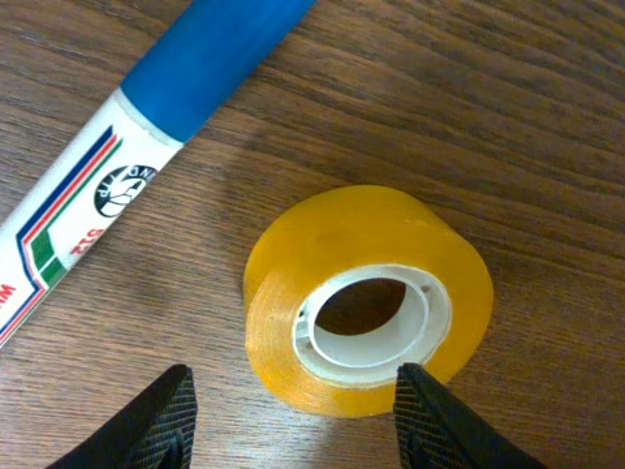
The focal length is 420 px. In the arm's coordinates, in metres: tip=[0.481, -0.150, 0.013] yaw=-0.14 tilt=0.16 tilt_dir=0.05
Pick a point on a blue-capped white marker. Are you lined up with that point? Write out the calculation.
Blue-capped white marker: at (225, 33)
Going straight down, the gripper lands at: (295, 379)
Error right in the image ≈ -0.011 m
Error up in the image ≈ 0.071 m
Image right, in the arm's axes = (cos(yaw), sin(yaw)) = (cos(-0.14), sin(-0.14)) = (0.990, -0.140)
Image up, in the arm's axes = (-sin(yaw), cos(yaw)) = (0.140, 0.990)
Move = error right × image right + error up × image up = -0.011 × (0.990, -0.140) + 0.071 × (0.140, 0.990) = (-0.001, 0.072) m
Goal = tip + move = (0.481, -0.150) + (-0.001, 0.072) = (0.480, -0.078) m
Length of the move = √((-0.001)² + 0.072²) = 0.072 m
Lined up (within 0.02 m)? 0.072 ≥ 0.02, so no
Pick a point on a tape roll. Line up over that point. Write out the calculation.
Tape roll: at (358, 235)
Going straight down, the gripper lands at: (295, 379)
Error right in the image ≈ 0.013 m
Error up in the image ≈ 0.035 m
Image right, in the arm's axes = (cos(yaw), sin(yaw)) = (cos(-0.14), sin(-0.14)) = (0.990, -0.140)
Image up, in the arm's axes = (-sin(yaw), cos(yaw)) = (0.140, 0.990)
Move = error right × image right + error up × image up = 0.013 × (0.990, -0.140) + 0.035 × (0.140, 0.990) = (0.018, 0.033) m
Goal = tip + move = (0.481, -0.150) + (0.018, 0.033) = (0.499, -0.117) m
Length of the move = √(0.018² + 0.033²) = 0.038 m
Lined up before the move (within 0.02 m)? 0.038 ≥ 0.02, so no
